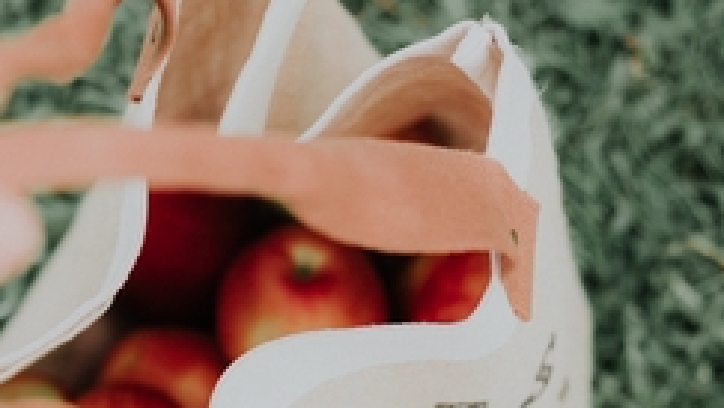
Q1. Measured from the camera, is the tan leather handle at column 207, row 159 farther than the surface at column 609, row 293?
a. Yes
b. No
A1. b. No

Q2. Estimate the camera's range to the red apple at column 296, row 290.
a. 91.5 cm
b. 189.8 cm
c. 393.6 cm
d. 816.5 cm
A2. a. 91.5 cm

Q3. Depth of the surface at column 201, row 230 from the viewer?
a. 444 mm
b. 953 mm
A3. b. 953 mm

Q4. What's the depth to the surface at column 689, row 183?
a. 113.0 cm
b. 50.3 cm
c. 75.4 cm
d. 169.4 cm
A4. a. 113.0 cm

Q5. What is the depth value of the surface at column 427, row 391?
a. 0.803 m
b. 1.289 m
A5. a. 0.803 m

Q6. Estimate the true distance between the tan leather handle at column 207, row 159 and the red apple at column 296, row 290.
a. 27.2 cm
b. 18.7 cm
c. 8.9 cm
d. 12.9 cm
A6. a. 27.2 cm

